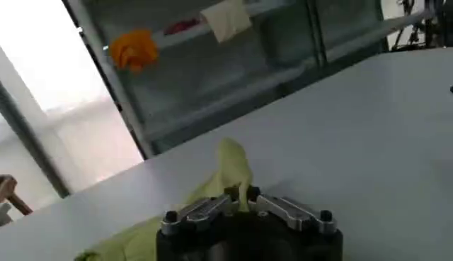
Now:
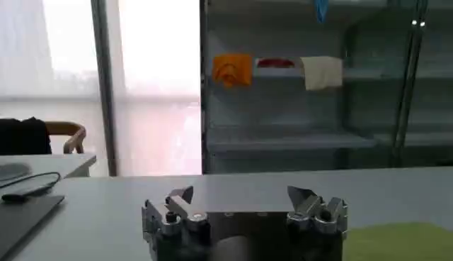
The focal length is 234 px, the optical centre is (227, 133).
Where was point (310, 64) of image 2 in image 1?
[212, 15]
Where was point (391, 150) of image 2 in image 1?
[319, 70]
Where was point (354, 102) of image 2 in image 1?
[276, 37]
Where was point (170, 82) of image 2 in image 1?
[88, 88]
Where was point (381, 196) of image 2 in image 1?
[295, 118]
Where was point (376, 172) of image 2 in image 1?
[294, 97]
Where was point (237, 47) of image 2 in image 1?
[138, 24]
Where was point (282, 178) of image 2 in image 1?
[203, 140]
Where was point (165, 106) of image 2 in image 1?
[95, 115]
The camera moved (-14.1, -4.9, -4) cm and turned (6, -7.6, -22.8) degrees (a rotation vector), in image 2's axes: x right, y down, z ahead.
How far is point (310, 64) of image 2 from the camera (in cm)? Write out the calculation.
Match in image 1: (212, 15)
Lens distortion: small
With the camera's turn undone = (212, 15) rotated by (-6, 7.6, 22.8) degrees = (283, 52)
Shift in x = 283 − 310 = -27 px
Pixels from centre = 283 − 227 = 56 px
Depth = (focal length × move right − pixels from centre × move ahead) / shift = (234 × (-14.1) − 56 × (-4)) / (-27) = (-3299.4 − (-224)) / (-27) = -3075.4 / (-27) = 113.9 cm
